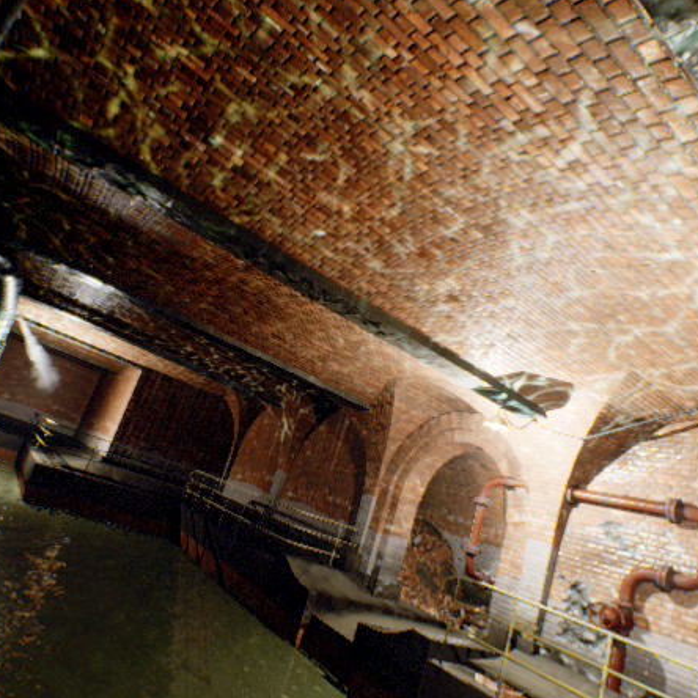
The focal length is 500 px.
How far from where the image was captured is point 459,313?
706cm

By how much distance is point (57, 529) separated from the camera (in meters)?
15.3

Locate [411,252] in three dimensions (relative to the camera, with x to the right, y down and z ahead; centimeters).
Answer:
(71, -114, 606)

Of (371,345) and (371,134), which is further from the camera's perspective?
(371,345)

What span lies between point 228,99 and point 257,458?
16664 mm

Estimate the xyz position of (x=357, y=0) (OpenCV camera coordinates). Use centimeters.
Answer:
(4, -227, 334)

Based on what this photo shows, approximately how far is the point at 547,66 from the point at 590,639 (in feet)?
28.0

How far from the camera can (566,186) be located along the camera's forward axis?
440 cm

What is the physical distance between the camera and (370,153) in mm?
4750

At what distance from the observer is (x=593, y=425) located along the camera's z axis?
28.8ft

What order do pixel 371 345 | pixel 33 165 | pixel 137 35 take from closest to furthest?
pixel 137 35 → pixel 33 165 → pixel 371 345

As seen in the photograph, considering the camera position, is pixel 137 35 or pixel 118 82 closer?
pixel 137 35

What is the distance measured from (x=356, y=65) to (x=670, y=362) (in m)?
5.68

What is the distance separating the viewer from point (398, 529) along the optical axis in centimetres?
1280

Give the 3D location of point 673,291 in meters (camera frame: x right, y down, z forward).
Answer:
(3.23, -0.57, 5.37)

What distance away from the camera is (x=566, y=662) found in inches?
328

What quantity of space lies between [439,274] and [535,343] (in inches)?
80.8

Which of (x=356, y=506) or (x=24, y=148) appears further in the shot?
(x=356, y=506)

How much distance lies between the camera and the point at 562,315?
6.60m

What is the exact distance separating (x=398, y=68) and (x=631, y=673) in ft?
28.8

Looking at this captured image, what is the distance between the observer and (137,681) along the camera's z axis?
13.6 metres

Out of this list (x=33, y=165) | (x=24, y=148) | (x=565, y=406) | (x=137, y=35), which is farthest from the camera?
(x=565, y=406)

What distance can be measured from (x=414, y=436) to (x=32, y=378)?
2221 cm
